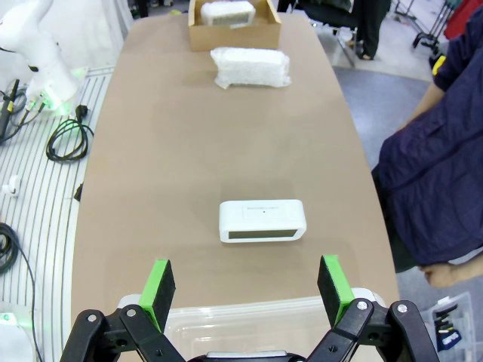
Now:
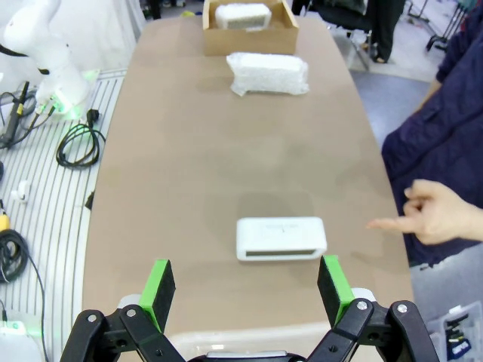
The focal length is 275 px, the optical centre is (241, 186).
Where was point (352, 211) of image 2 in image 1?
[332, 196]
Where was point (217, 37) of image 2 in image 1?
[202, 33]
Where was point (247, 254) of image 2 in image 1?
[229, 236]
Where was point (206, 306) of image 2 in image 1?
[191, 289]
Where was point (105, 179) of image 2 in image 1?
[93, 169]
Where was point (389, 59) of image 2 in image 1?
[375, 56]
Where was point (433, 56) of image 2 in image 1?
[420, 52]
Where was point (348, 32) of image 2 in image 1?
[334, 29]
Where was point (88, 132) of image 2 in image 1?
[77, 127]
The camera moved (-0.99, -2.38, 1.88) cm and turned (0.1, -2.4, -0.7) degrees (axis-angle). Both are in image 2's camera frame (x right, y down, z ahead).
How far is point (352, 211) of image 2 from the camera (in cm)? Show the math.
Match in image 1: (332, 196)
Lens distortion: too large to triangulate
Estimated depth ≈ 48.5 cm
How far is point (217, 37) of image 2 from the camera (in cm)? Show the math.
Match in image 1: (202, 33)
Lens distortion: too large to triangulate
Estimated depth ≈ 62.1 cm
